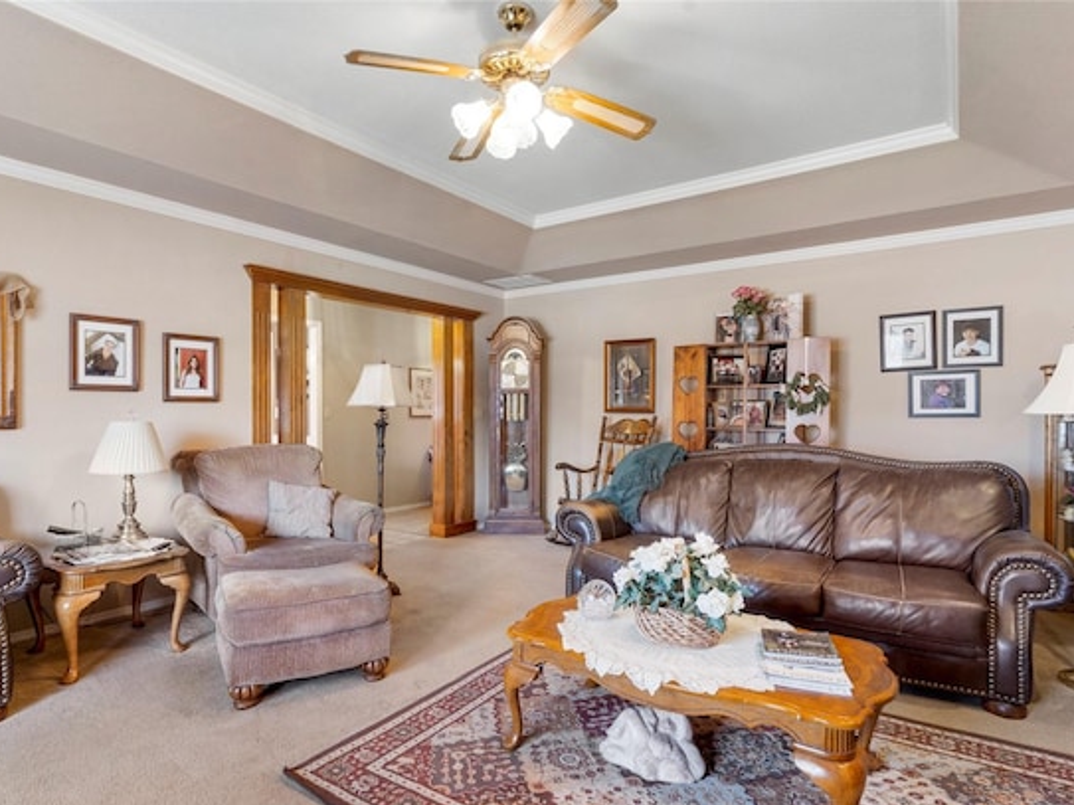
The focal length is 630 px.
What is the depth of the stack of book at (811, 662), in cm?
183.0
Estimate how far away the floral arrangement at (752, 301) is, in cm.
502.3
